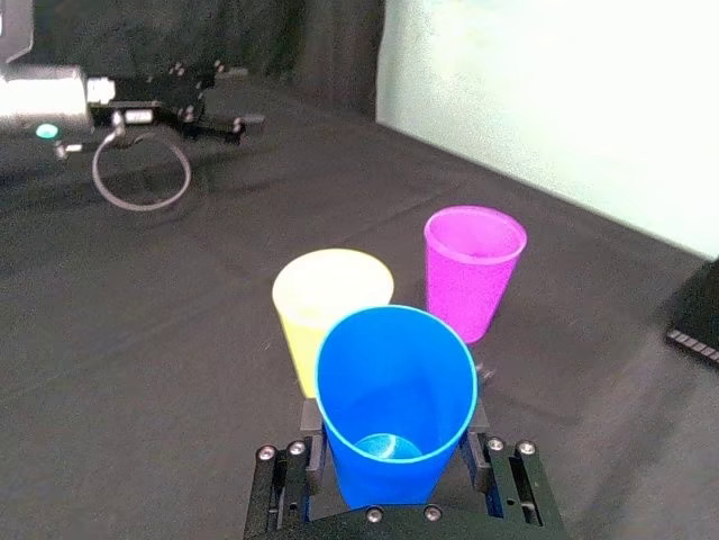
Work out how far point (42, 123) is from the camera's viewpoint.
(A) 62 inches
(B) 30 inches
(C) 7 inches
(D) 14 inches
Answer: (D)
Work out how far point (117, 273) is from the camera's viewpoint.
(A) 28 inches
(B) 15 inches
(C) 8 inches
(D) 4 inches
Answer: (B)
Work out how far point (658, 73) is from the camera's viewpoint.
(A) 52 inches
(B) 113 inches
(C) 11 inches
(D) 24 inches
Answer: (D)
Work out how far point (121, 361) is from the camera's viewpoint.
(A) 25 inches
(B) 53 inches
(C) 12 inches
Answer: (C)
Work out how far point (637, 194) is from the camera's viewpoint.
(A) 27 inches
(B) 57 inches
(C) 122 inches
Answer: (A)
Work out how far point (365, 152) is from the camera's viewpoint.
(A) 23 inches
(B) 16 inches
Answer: (A)
